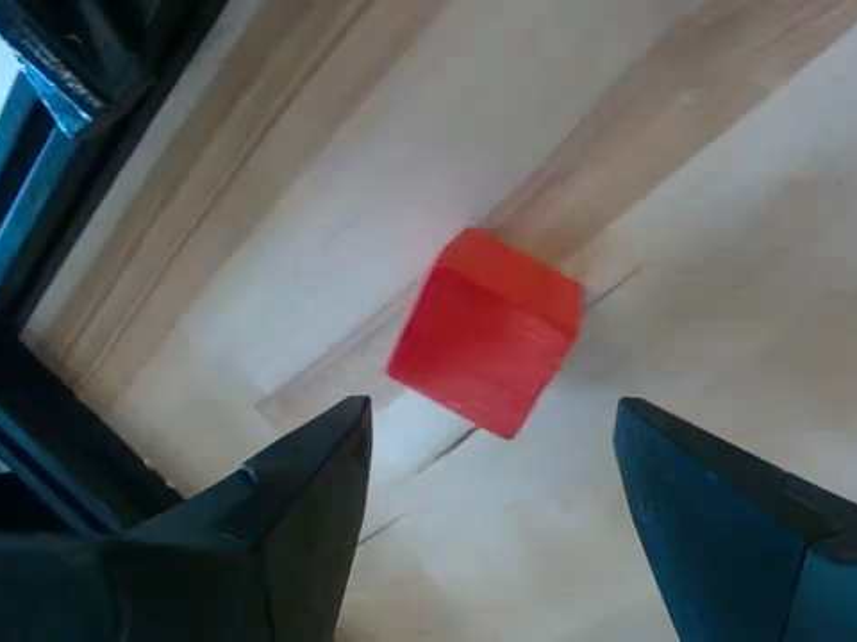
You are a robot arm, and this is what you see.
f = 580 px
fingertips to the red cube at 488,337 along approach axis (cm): 0.7
